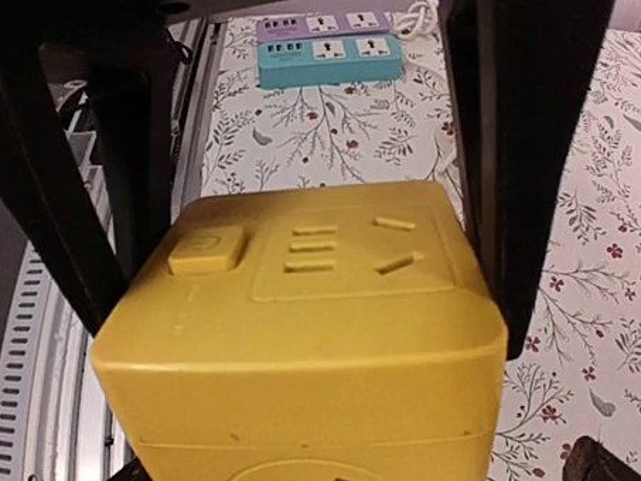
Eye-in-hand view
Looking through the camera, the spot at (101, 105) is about 10 centimeters away.
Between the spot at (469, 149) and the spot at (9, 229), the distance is 47 centimeters.
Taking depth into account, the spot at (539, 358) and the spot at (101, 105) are 35 centimeters apart.
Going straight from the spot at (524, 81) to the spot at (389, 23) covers 60 centimeters.
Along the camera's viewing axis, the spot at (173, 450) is 7 centimeters out.
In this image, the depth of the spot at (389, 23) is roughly 58 centimeters.
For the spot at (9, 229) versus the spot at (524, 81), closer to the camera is the spot at (524, 81).
